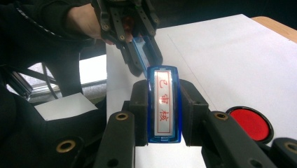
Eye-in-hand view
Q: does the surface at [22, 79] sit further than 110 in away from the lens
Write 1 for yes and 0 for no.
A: 0
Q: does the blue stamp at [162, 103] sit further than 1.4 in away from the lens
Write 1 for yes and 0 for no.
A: 1
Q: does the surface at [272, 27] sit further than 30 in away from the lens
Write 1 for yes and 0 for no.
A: 0
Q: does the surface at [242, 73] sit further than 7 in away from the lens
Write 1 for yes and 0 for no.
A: 1
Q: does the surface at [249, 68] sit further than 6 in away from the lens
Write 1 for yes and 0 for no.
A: 1
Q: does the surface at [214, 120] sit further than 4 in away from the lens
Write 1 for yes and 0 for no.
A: 0
